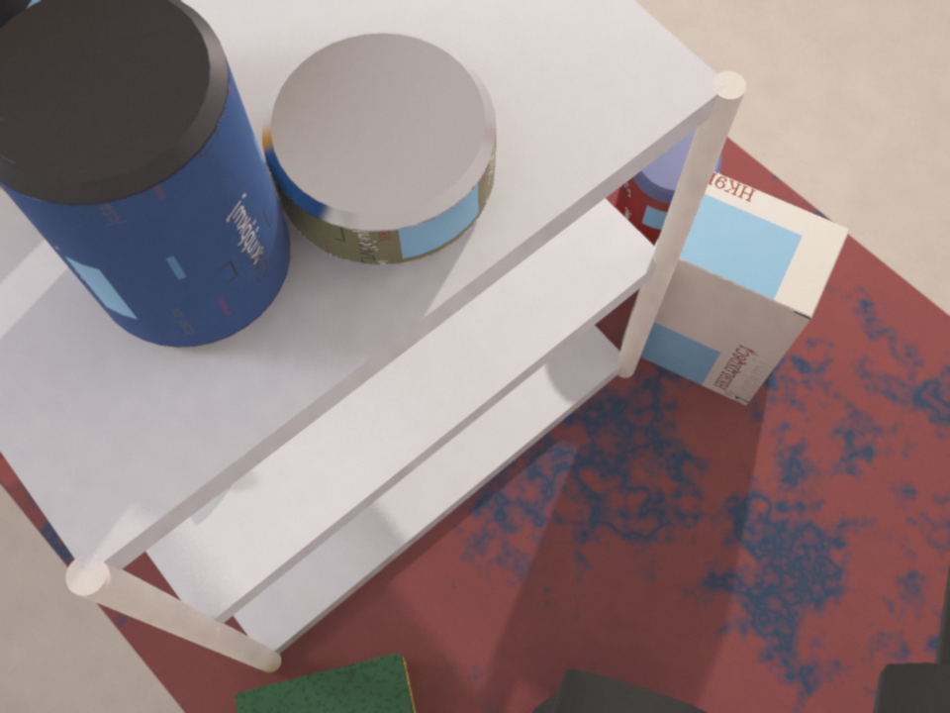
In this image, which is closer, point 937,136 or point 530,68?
point 530,68

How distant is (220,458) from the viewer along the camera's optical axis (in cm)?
35.6

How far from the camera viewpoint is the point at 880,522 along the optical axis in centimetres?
67.1

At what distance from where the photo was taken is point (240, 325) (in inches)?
14.40

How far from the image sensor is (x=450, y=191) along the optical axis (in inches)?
13.99

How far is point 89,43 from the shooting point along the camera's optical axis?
28.6 centimetres

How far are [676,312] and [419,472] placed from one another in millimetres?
195

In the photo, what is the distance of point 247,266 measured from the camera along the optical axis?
1.119 ft

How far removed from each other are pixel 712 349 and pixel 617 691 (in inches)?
9.58

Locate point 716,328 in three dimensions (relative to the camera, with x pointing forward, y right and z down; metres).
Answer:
(0.624, 0.148, -0.017)

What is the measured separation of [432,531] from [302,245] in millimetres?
327

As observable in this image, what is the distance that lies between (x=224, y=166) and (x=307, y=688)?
401 mm

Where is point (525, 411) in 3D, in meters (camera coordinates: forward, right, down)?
(0.682, 0.034, 0.037)

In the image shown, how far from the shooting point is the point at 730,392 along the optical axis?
0.69m

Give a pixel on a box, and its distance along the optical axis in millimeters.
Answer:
(741,288), 570 millimeters

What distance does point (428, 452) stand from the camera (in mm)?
522

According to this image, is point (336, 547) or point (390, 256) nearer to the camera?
point (390, 256)
